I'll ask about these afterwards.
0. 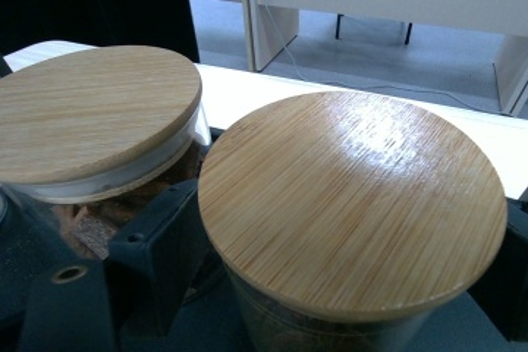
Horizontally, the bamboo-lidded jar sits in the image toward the left.
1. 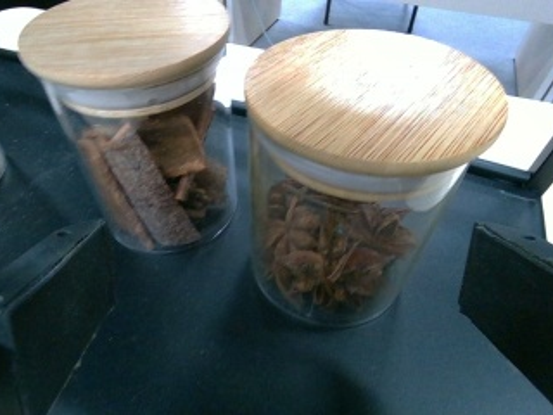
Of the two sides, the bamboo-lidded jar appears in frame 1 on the right.
